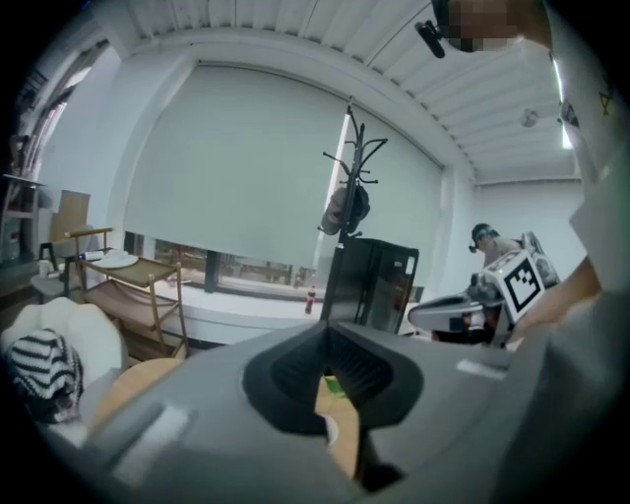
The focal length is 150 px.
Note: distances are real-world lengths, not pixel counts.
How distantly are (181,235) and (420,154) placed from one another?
9.319 ft

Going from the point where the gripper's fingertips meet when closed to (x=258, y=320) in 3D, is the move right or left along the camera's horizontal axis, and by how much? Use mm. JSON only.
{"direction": "left", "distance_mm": 445}

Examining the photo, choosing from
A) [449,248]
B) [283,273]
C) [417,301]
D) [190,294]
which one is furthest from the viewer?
[417,301]

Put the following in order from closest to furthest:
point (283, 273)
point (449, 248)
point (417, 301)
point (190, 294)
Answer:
point (190, 294)
point (283, 273)
point (449, 248)
point (417, 301)

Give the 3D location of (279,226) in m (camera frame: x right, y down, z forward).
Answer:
(-0.324, -0.177, 1.148)

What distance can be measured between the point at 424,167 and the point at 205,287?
286.3 centimetres

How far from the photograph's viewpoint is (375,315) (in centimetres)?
77.8

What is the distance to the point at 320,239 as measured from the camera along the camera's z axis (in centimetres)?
127.0

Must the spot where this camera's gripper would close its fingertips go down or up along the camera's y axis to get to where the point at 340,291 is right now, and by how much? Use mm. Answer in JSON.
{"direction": "down", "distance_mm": 233}

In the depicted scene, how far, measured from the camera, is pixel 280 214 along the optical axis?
113.8 centimetres

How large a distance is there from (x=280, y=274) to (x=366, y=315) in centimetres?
85.4

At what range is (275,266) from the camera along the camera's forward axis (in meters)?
1.288

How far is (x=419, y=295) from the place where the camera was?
6.511 ft

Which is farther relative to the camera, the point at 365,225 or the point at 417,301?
the point at 417,301

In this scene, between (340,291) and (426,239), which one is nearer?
(340,291)

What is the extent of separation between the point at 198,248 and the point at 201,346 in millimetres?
775

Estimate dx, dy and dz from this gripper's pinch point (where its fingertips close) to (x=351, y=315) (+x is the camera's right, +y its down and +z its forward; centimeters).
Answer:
(17.4, 32.4, 68.1)

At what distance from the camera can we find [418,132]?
140.7 centimetres

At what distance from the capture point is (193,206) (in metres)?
0.897

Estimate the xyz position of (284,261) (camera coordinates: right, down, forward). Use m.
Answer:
(-0.288, 0.101, 1.201)

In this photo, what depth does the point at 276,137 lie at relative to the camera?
1035mm

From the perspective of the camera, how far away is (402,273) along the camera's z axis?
2.708 ft

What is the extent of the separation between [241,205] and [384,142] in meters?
1.028

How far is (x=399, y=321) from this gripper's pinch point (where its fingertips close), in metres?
1.026

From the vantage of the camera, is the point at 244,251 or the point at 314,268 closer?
the point at 244,251

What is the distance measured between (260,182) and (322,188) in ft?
1.692

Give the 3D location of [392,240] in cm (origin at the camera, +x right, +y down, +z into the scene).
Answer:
(80.4, -9.4, 155.2)
